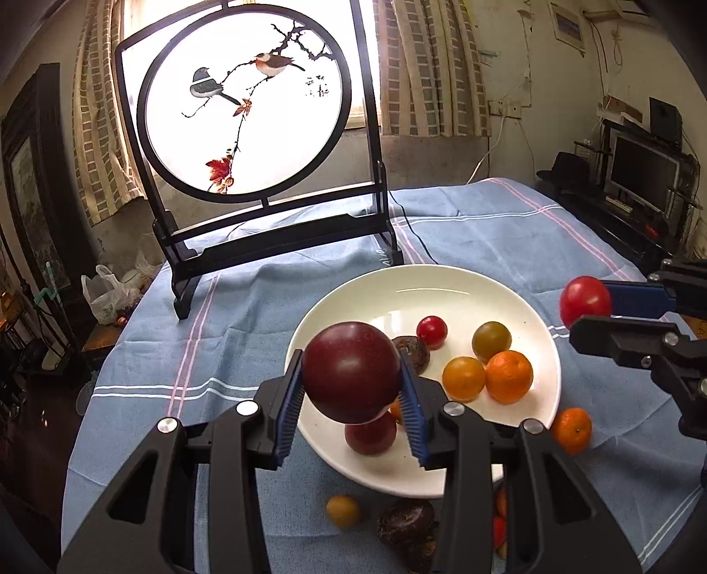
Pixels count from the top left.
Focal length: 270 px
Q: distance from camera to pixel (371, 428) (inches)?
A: Roughly 6.7 in
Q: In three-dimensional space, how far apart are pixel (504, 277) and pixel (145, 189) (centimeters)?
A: Roughly 53.9 cm
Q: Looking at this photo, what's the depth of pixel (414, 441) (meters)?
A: Roughly 0.076 m
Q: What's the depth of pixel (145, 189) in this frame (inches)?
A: Roughly 11.8 in
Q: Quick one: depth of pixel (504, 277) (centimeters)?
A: Roughly 33.7 cm
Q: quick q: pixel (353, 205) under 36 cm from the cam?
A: No
